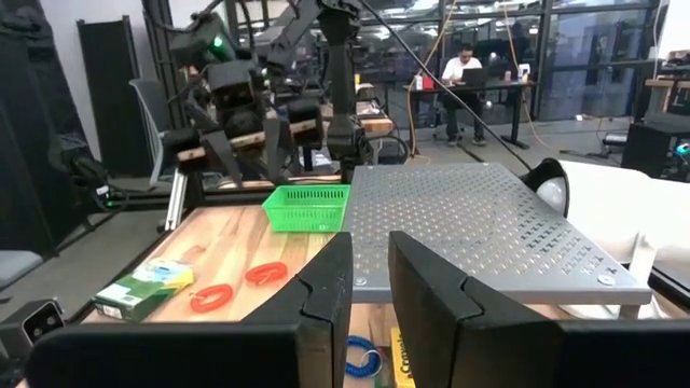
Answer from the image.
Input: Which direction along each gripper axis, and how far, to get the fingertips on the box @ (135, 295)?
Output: left: 10.8 inches; down: 8.7 inches; forward: 10.5 inches
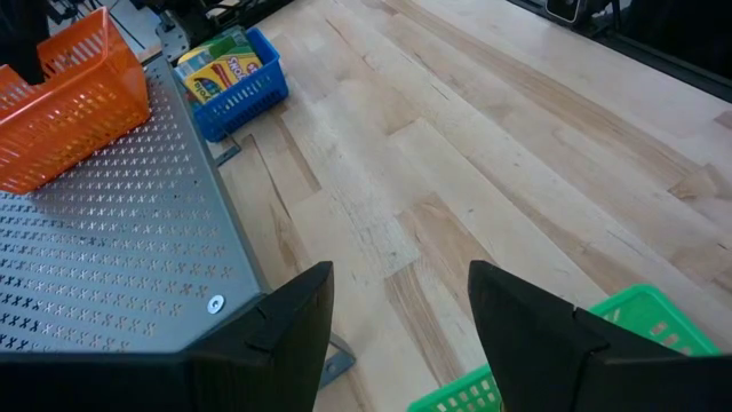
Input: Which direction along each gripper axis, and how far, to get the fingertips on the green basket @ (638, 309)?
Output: right: 5.4 inches; down: 2.6 inches; forward: 3.0 inches
